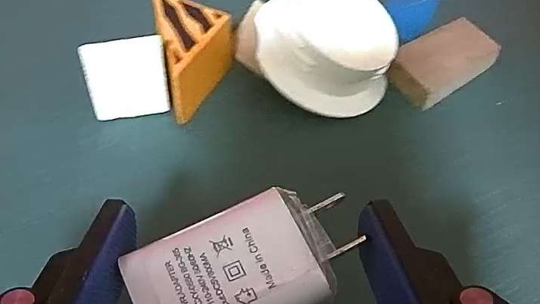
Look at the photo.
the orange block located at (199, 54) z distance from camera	7 in
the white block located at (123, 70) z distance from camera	7 in
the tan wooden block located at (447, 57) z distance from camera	8 in
